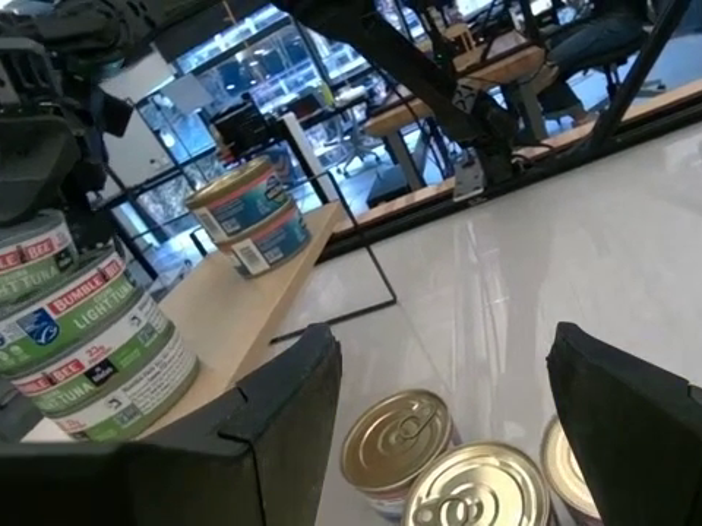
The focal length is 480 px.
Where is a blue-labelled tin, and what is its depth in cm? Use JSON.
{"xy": [240, 199], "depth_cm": 39.9}
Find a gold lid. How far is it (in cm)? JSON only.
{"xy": [480, 488], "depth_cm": 27.0}
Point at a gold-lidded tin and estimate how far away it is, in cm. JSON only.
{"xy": [559, 460], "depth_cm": 26.3}
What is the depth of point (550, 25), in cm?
219.2
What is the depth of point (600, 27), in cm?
203.4
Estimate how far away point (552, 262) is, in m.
0.518
